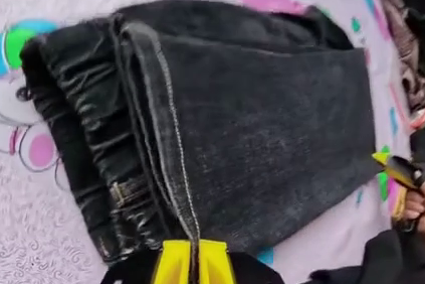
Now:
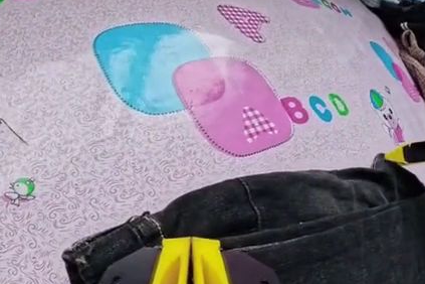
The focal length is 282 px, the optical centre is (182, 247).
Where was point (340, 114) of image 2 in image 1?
hidden
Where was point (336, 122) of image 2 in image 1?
hidden
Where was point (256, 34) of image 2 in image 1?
out of view
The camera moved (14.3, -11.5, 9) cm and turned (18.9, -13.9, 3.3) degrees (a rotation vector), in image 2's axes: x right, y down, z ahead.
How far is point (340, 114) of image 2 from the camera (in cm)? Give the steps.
Match in image 1: hidden, so can't triangulate
Estimated depth ≈ 43.4 cm
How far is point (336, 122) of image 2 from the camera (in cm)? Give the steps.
Match in image 1: hidden, so can't triangulate
Estimated depth ≈ 42.2 cm
